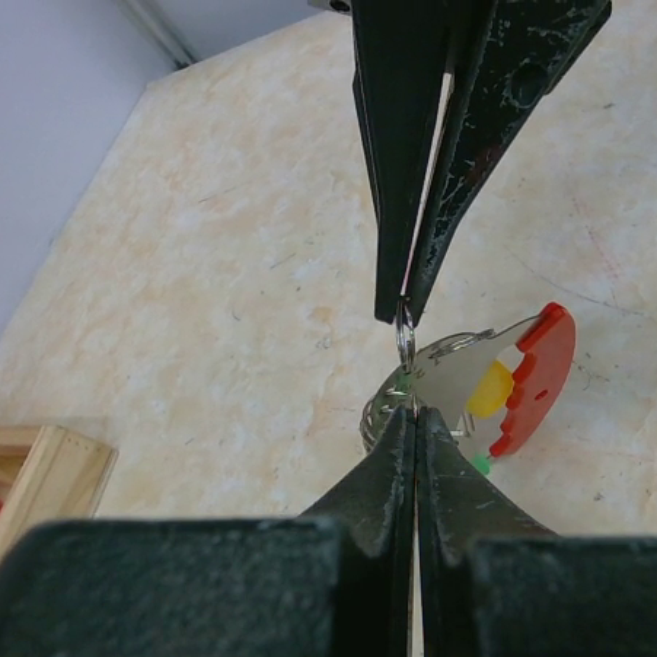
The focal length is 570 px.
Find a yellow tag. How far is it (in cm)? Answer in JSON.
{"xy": [497, 385], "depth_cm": 19.8}
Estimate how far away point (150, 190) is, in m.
0.613
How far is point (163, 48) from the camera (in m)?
0.796
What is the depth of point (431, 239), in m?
0.145
